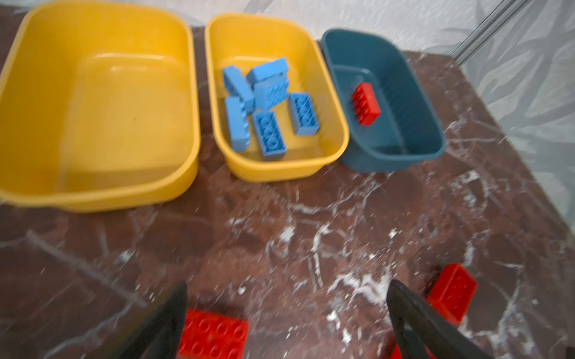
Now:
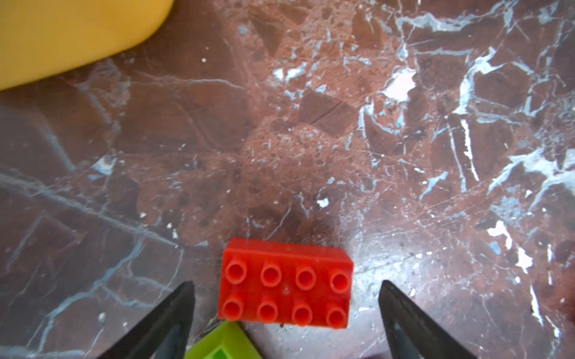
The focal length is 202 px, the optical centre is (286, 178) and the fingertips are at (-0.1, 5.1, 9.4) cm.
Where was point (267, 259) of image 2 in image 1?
[204, 318]
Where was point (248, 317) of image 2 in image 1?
[185, 351]
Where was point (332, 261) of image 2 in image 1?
[238, 321]
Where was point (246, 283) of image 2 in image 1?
[189, 331]
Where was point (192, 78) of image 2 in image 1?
[188, 216]
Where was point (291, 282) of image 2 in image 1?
[213, 332]
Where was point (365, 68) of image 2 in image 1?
[271, 224]
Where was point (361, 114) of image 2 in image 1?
[267, 245]
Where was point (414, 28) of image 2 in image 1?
[295, 209]
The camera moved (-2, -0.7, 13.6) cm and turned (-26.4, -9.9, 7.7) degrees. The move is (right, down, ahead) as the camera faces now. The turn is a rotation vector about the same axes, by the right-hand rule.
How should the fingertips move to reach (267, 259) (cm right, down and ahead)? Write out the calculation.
In image 1: (204, 318)
Lens distortion: small, but non-square pixels can throw off triangulation
Depth by eye ≈ 9.7 cm
Right of the camera ≈ -0.9 cm
Down from the camera ≈ 3.7 cm
Offset = (right, down, depth) - fingertips = (-0.9, 3.7, 9.7) - (-0.1, 5.1, 9.4) = (-0.8, -1.4, 0.3) cm
Between the fingers? maybe
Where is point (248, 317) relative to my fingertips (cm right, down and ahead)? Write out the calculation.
In image 1: (185, 351)
Lens distortion: small, but non-square pixels can throw off triangulation
Depth by eye ≈ 9.7 cm
Right of the camera ≈ -1.8 cm
Down from the camera ≈ 6.2 cm
Offset = (right, down, depth) - fingertips = (-1.8, 6.2, 9.7) - (-0.1, 5.1, 9.4) = (-1.7, 1.1, 0.3) cm
Between the fingers? maybe
